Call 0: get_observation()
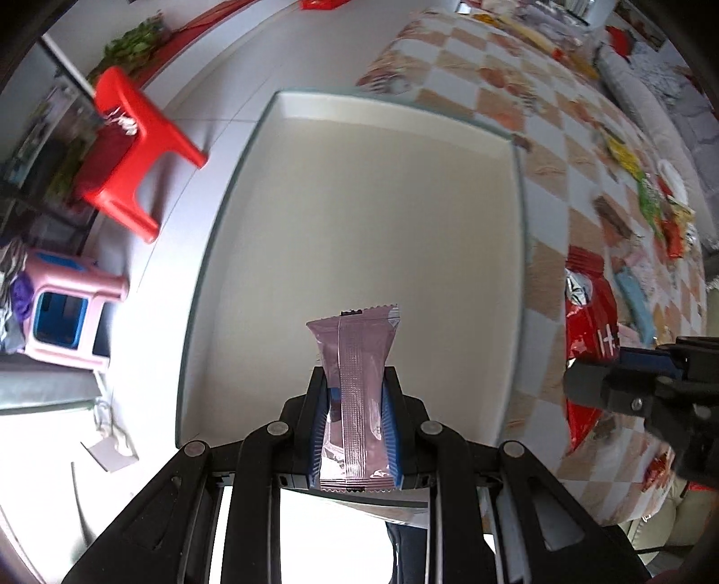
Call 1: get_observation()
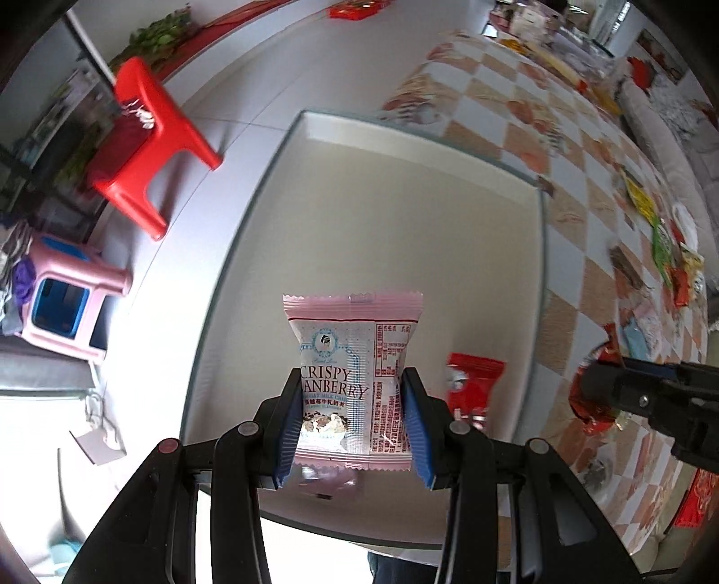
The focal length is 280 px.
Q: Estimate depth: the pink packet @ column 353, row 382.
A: around 0.104 m
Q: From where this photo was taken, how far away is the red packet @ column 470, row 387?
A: around 0.166 m
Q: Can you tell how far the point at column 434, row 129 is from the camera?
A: around 0.228 m
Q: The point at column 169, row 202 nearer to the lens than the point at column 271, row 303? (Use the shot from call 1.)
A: no
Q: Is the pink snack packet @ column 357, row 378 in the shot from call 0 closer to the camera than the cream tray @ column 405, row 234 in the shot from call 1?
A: yes
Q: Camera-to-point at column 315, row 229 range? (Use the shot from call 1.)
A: around 0.199 m
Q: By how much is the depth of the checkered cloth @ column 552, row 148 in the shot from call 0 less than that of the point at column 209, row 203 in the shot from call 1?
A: 0.613 m
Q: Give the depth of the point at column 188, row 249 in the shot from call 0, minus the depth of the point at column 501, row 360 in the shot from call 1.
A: 0.615 m
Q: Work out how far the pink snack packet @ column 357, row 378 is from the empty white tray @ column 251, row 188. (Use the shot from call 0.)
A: around 0.172 m
